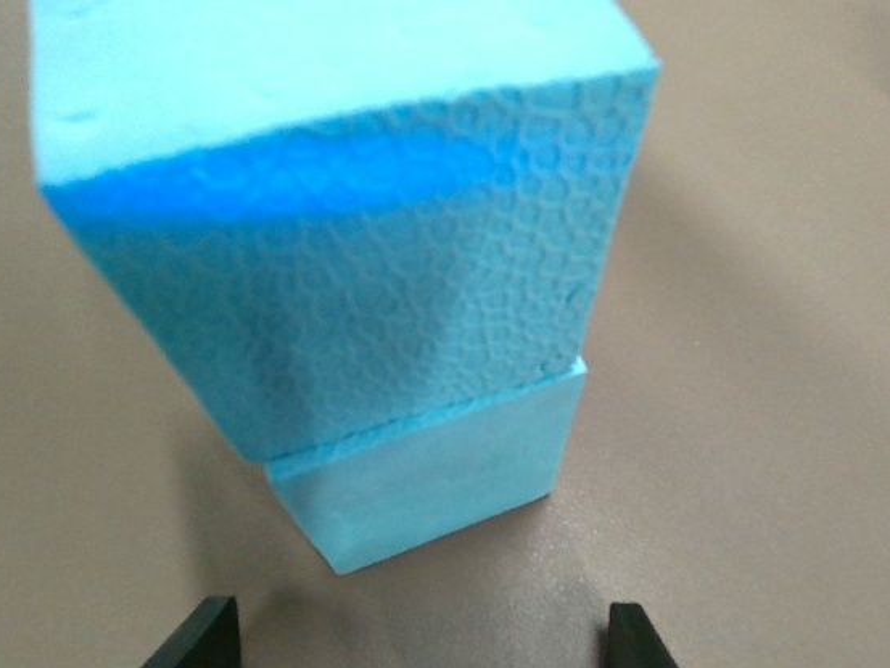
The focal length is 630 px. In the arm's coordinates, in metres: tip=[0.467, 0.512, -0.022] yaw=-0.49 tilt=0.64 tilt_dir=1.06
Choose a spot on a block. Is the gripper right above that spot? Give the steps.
Block: pixel (377, 494)
Where the gripper would land: (431, 615)
Offset right in the image ≈ -0.009 m
Offset up in the image ≈ 0.015 m
Image right, in the arm's axes = (cos(yaw), sin(yaw)) = (cos(-0.49), sin(-0.49)) = (0.882, -0.471)
Image up, in the arm's axes = (-sin(yaw), cos(yaw)) = (0.471, 0.882)
Move = offset right * image right + offset up * image up = -0.009 * (0.882, -0.471) + 0.015 * (0.471, 0.882) = (-0.001, 0.017) m
Goal = tip + move = (0.467, 0.512) + (-0.001, 0.017) = (0.466, 0.529) m
Length of the move = sqrt((-0.001)^2 + 0.017^2) = 0.017 m
Lined up (within 0.02 m)? 0.017 < 0.02, so yes
